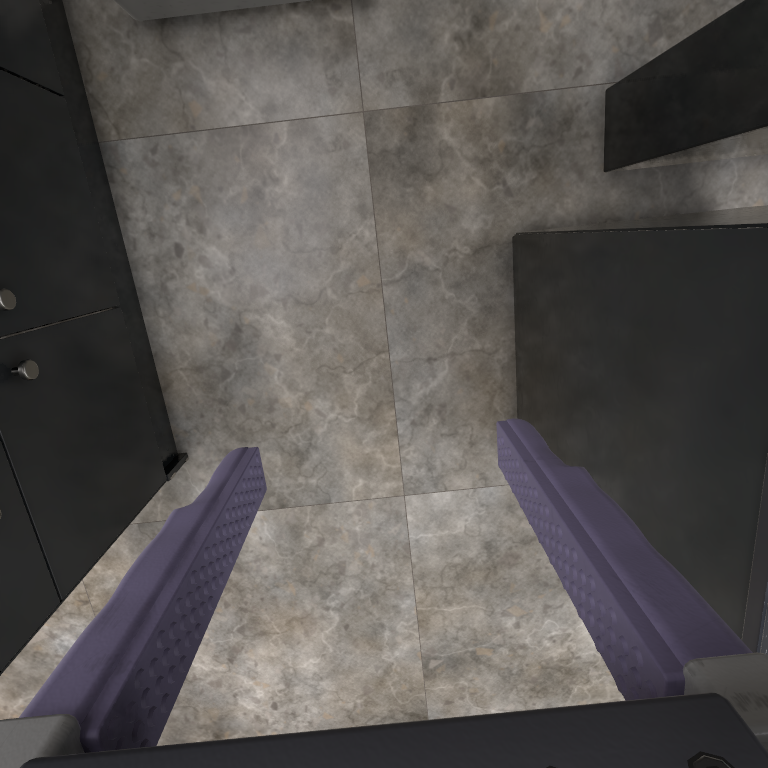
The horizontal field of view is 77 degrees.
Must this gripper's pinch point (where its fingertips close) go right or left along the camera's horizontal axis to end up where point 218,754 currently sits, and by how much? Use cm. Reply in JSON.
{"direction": "left", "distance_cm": 1.7}

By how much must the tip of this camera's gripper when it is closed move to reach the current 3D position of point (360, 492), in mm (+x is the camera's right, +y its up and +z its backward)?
(-60, -258, -1085)

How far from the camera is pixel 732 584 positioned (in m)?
0.438

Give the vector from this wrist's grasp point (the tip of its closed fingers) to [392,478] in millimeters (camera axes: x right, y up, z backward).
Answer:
(23, -219, -1075)

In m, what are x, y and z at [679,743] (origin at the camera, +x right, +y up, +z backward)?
(0.030, -0.037, -0.049)

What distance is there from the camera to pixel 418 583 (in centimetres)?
133.7

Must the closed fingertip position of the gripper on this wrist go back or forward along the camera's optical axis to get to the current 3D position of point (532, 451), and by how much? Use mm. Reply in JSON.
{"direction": "back", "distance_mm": 29}

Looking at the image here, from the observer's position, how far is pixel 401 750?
0.052 m

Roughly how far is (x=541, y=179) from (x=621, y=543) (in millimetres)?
1096

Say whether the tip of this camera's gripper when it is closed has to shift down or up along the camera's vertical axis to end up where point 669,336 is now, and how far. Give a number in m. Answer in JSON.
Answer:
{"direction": "up", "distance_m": 0.074}

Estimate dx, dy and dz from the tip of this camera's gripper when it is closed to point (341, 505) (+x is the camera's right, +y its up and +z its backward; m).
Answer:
(-0.110, -0.294, -1.095)

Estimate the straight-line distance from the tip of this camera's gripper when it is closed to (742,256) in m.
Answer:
0.382

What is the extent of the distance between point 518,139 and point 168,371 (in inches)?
37.21

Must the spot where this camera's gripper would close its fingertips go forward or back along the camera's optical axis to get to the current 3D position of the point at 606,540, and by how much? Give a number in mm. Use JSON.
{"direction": "back", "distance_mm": 70}

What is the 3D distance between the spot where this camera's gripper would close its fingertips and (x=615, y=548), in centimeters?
8.7

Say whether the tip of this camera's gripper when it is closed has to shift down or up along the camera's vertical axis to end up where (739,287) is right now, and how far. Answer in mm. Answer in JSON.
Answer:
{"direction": "up", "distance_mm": 103}

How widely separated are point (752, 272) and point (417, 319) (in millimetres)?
779

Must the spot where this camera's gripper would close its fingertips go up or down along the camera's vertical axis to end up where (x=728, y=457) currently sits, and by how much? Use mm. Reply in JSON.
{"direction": "down", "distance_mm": 40}

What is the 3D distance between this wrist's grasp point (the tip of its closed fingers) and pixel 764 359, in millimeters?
363

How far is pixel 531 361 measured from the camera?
3.211 feet
